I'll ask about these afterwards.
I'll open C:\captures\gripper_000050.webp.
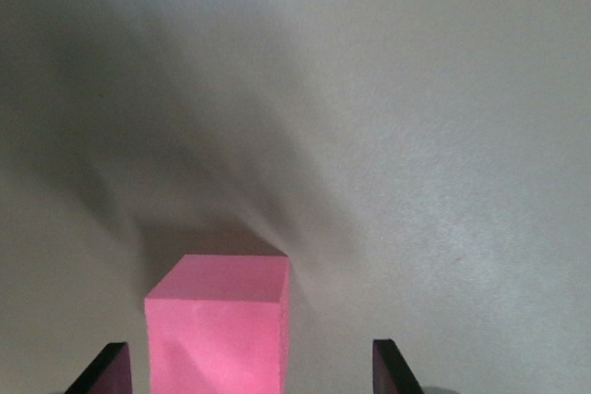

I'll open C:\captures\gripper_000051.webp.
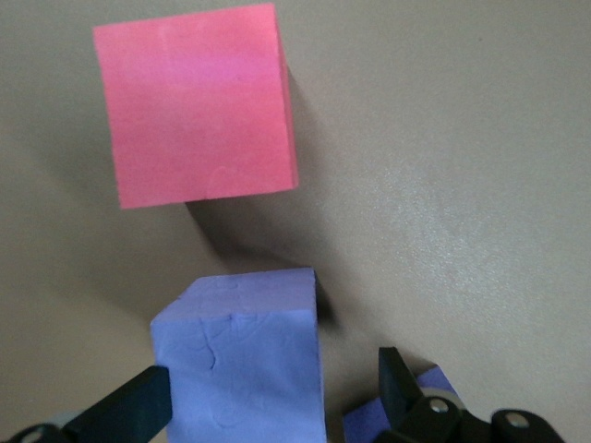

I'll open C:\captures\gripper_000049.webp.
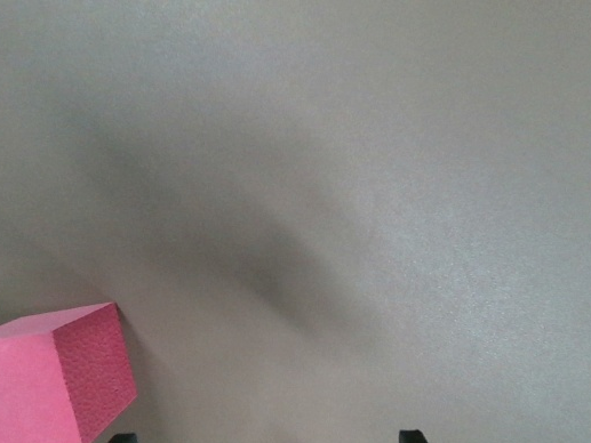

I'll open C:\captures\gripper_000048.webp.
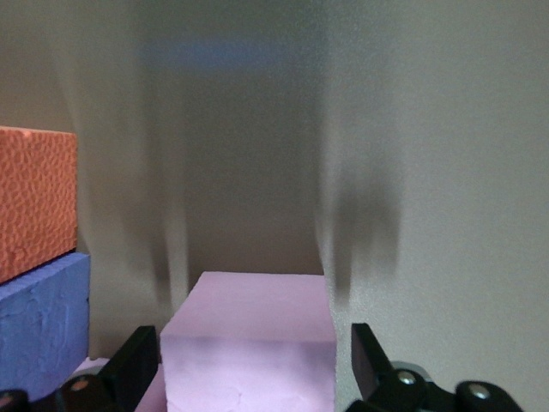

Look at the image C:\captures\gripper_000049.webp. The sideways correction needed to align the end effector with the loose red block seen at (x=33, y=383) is 0.110 meters left.
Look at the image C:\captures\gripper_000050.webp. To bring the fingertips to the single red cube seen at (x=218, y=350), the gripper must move 0.015 meters left, 0.009 meters down and 0.014 meters forward.
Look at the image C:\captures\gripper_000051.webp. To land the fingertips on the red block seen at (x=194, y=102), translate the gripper 0.023 meters left, 0.104 meters up and 0.038 meters back.
